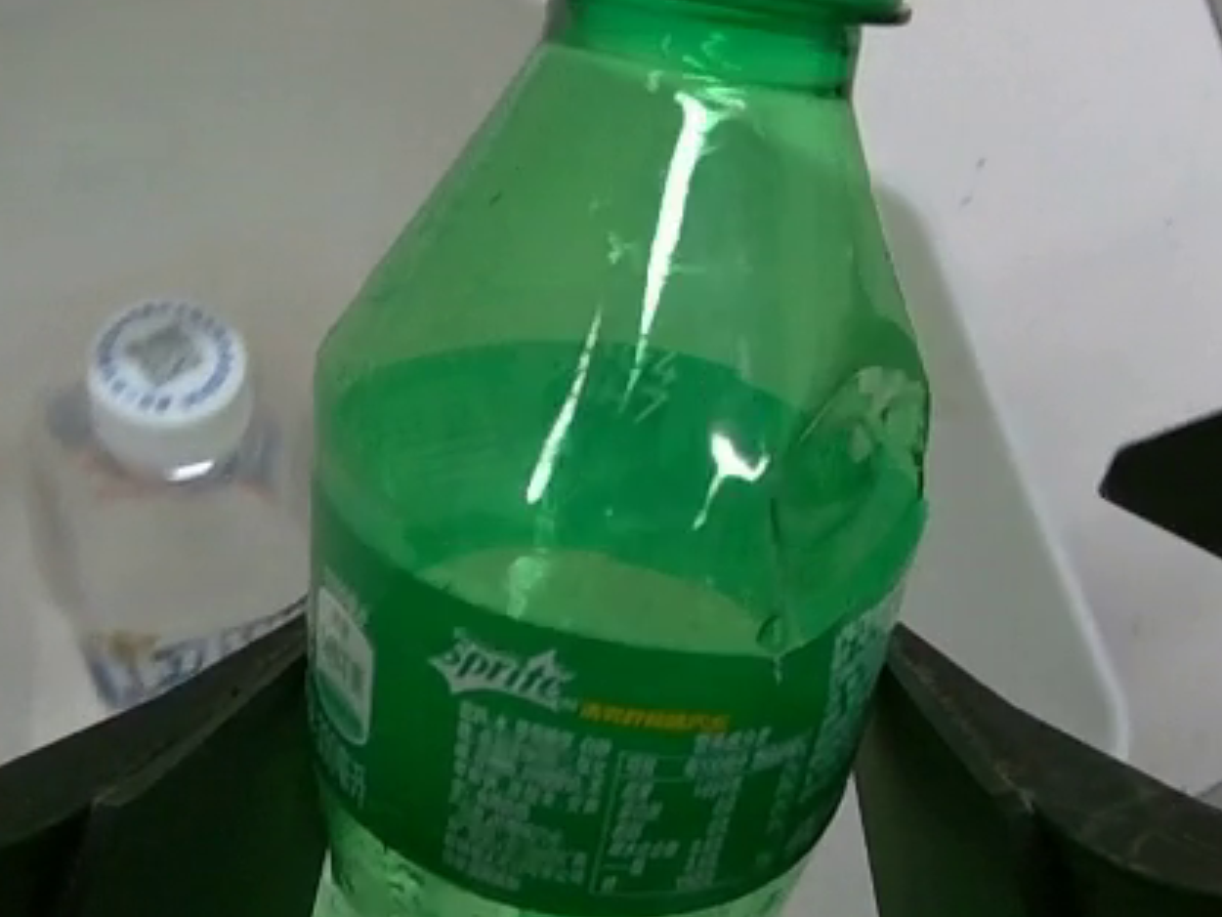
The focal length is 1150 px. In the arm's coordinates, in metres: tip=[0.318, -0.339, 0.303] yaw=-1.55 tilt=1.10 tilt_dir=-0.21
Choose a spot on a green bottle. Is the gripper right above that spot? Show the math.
Green bottle: pixel (622, 388)
Going straight down, the gripper lands at: (596, 638)
Gap right in the picture ~ -0.020 m (measured parallel to the ground, though from here the point appears right of the landing spot)
Gap up in the picture ~ 0.017 m
Picture right, in the arm's axes = (cos(yaw), sin(yaw)) = (cos(-1.55), sin(-1.55)) = (0.021, -1.000)
Picture up, in the arm's axes = (-sin(yaw), cos(yaw)) = (1.000, 0.021)
Move = gap right * picture right + gap up * picture up = -0.020 * (0.021, -1.000) + 0.017 * (1.000, 0.021) = (0.017, 0.020) m
Goal = tip + move = (0.318, -0.339) + (0.017, 0.020) = (0.335, -0.319) m
Length of the move = sqrt(0.017**2 + 0.020**2) = 0.026 m
Lined up (within 0.02 m)? 0.026 >= 0.02, so no
